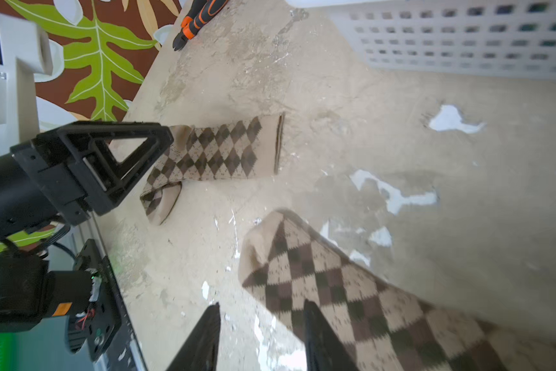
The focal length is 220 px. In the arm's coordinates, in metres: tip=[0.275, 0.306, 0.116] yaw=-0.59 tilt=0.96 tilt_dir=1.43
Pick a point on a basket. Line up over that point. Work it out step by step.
Basket: pixel (500, 38)
Going straight down, the gripper lands at: (325, 301)
Gap right in the picture ~ 0.124 m
Gap up in the picture ~ 0.131 m
Picture right, in the arm's axes = (cos(yaw), sin(yaw)) = (cos(-0.59), sin(-0.59)) = (0.831, -0.556)
Picture up, in the arm's axes = (-sin(yaw), cos(yaw)) = (0.556, 0.831)
Move = gap right * picture right + gap up * picture up = 0.124 * (0.831, -0.556) + 0.131 * (0.556, 0.831) = (0.176, 0.040) m
New position = tip + move = (0.275, 0.306) + (0.176, 0.040) = (0.451, 0.346) m
Distance to move = sqrt(0.176**2 + 0.040**2) = 0.180 m
Already lined up (within 0.02 m)? 0.180 >= 0.02, so no
